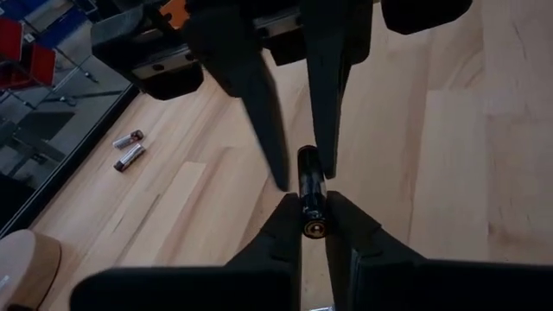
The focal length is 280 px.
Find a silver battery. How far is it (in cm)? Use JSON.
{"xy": [136, 151], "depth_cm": 41.4}
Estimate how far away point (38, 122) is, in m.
3.374
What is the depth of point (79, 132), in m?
2.729
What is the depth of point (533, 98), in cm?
22.4
